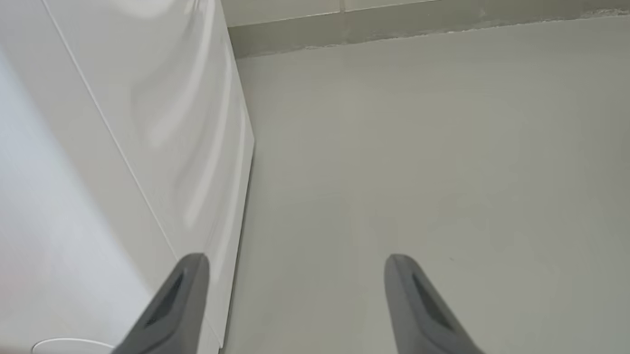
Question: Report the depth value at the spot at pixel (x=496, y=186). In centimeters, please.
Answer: About 61.4 cm.

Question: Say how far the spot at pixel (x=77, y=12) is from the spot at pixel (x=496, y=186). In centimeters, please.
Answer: Best guess: 53.8 cm.

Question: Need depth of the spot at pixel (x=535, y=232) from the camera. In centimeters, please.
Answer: Approximately 54.9 cm.

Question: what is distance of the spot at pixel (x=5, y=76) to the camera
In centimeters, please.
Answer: Maybe 19.3 cm.

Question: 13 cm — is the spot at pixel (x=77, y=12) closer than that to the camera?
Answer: no

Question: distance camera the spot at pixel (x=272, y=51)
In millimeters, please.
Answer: Its depth is about 972 mm.

